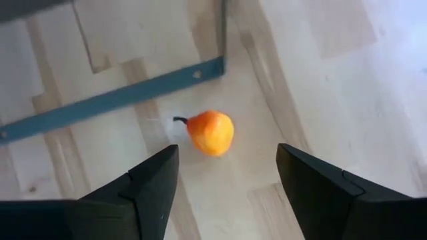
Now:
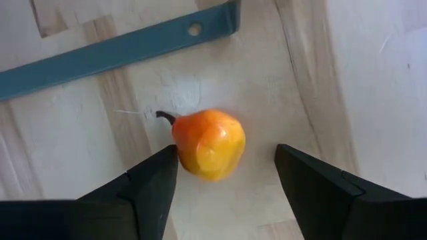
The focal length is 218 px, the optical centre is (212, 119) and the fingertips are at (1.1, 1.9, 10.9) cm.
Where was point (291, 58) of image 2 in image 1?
[258, 80]
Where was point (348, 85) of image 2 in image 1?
[294, 91]
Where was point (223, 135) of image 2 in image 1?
[219, 123]
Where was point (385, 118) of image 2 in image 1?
[319, 109]
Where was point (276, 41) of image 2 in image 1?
[249, 75]
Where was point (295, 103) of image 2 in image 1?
[263, 105]
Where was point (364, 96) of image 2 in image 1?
[305, 96]
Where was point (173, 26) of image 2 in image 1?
[183, 72]
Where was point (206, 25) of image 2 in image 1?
[204, 71]
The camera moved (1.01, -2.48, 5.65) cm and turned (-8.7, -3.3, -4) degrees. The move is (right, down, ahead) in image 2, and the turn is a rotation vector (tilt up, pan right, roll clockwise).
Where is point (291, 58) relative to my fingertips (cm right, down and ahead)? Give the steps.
In image 1: (258, 80)
Lens distortion: small, but the shift is too small to rely on once the turn is undone
Estimated depth ~ 10.5 cm
Right of the camera = (x - centre x) * depth / focal length = (291 - 212) * 10.5 / 218 = 3.8 cm
Down from the camera = (y - centre y) * depth / focal length = (58 - 119) * 10.5 / 218 = -2.9 cm
Offset = (right, down, depth) - fingertips = (3.8, -2.9, 10.5) - (1.1, 1.9, 10.9) = (2.7, -4.8, -0.4) cm
Between the fingers? no
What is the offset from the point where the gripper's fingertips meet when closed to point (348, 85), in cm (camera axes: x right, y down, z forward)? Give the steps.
In image 1: (294, 91)
Lens distortion: small
With the camera's turn undone = (294, 91) rotated by (8.7, 3.3, 4) degrees = (314, 62)
Parallax in x = 314 - 348 = -34 px
Pixels from centre = 314 - 212 = 102 px
Depth = (focal length * move right - pixels from centre * move ahead) / parallax = (218 * 1.01 - 102 * 5.65) / (-34) = (220.18 - 576.3) / (-34) = -356.12 / (-34) = 10.5 cm
Right of the camera = (x - centre x) * depth / focal length = (348 - 212) * 10.5 / 218 = 6.6 cm
Down from the camera = (y - centre y) * depth / focal length = (85 - 119) * 10.5 / 218 = -1.6 cm
Offset = (right, down, depth) - fingertips = (6.6, -1.6, 10.5) - (1.1, 1.9, 10.9) = (5.5, -3.5, -0.4) cm
Between the fingers? no
